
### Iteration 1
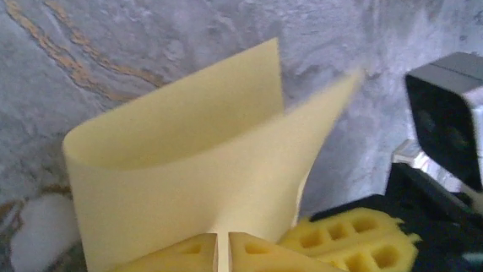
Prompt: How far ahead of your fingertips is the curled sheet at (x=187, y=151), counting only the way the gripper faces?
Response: 18 millimeters

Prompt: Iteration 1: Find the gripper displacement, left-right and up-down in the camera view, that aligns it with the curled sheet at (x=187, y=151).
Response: 10 millimeters left, 22 millimeters up


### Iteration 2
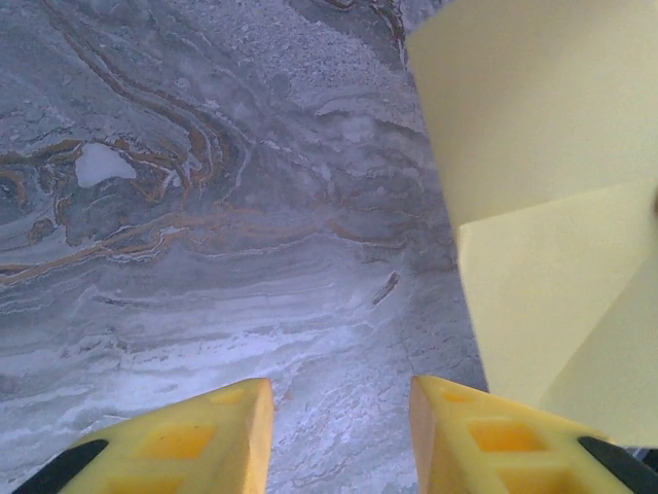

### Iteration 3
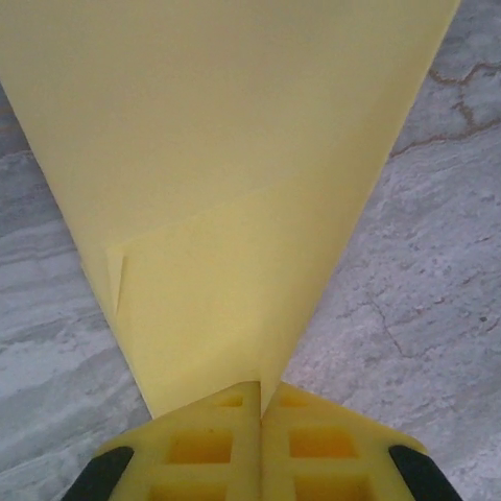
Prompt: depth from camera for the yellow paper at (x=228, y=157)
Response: 97 millimeters

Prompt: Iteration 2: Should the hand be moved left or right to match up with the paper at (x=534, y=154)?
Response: right

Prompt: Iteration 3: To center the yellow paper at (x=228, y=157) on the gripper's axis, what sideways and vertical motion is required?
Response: 7 millimeters left, 50 millimeters up

